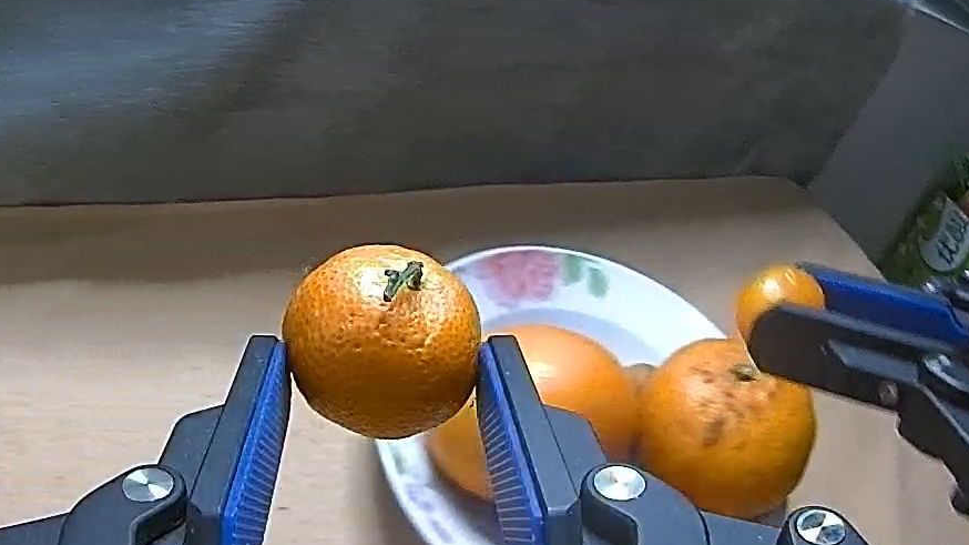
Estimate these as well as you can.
Input: Find the true width of the large orange located at 381,331. Report lengths in inches.
Output: 1.3 inches.
Input: distance from camera to the smaller orange fruit located at 775,285 (inches)?
Output: 6.1 inches.
